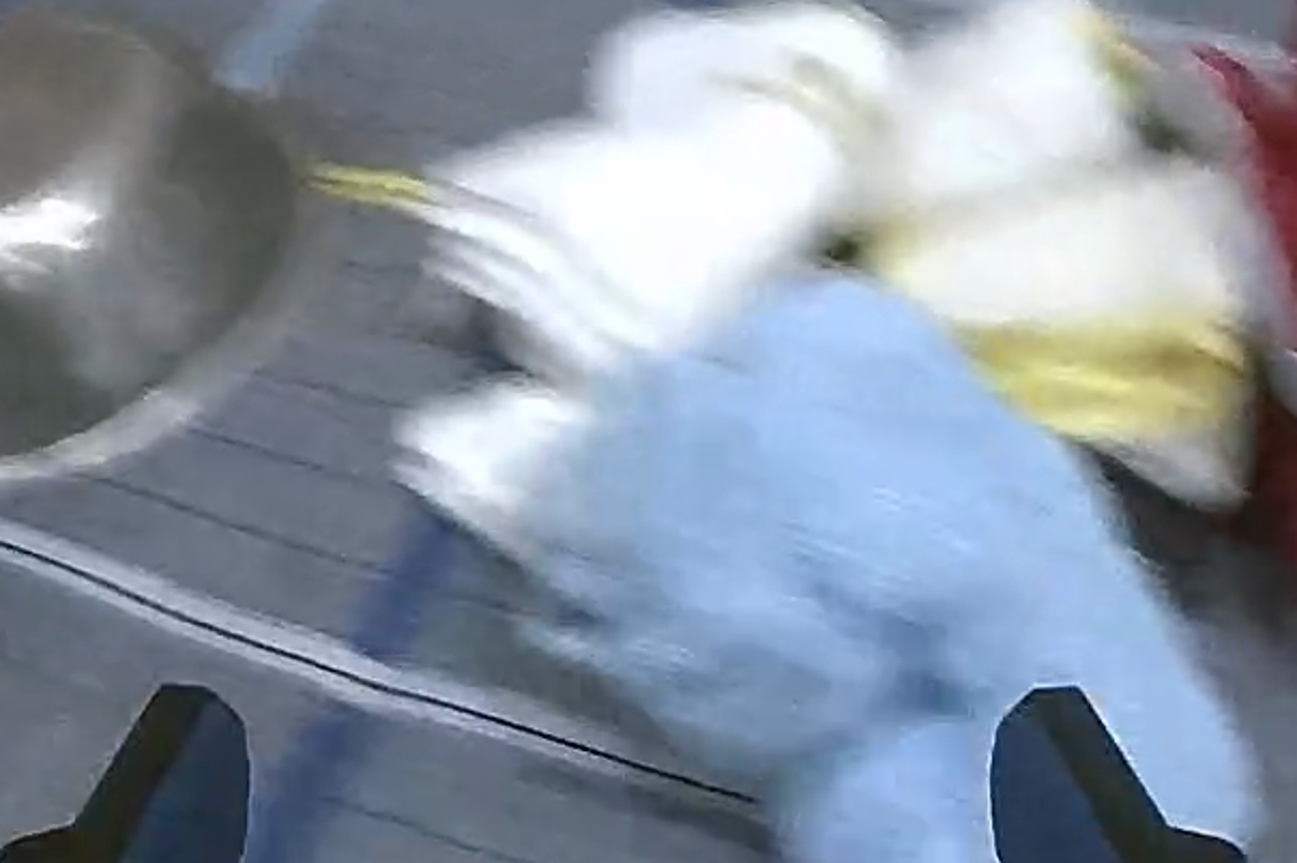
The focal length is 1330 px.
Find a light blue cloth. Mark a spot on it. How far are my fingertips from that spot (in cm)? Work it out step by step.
Where the fingertips would meet: at (629, 726), depth: about 12.9 cm
Light blue cloth: at (810, 537), depth: about 14.8 cm
Forward = object depth - fingertip depth = 14.8 - 12.9 = 1.9 cm
Right of the fingertips: about 2.1 cm
Down from the fingertips: about -1.7 cm
Straight-line distance = sqrt(forward^2 + right^2 + down^2) = sqrt(1.9^2 + 2.1^2 + (-1.7)^2) = 3.3 cm
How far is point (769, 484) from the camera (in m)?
0.148
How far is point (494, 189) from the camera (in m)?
0.224
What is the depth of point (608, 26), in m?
0.323
